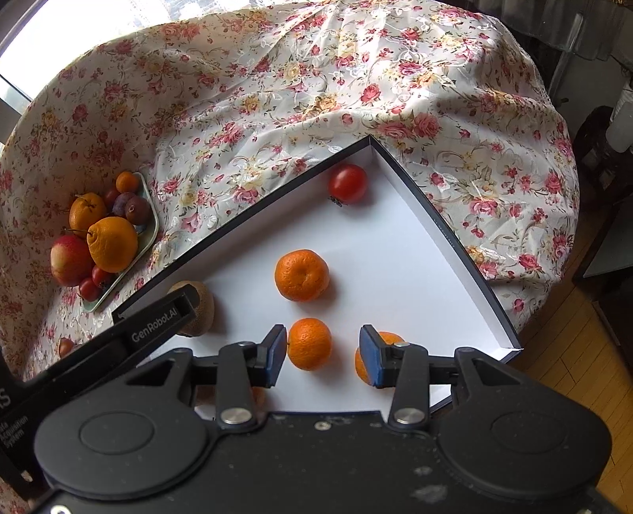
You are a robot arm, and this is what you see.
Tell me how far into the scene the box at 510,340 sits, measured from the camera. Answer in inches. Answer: 7
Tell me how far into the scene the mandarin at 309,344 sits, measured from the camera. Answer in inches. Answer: 8
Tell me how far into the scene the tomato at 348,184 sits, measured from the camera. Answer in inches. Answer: 10
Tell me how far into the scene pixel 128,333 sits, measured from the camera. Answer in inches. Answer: 4
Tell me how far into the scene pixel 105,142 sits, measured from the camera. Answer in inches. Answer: 12
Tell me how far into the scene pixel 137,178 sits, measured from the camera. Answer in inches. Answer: 14
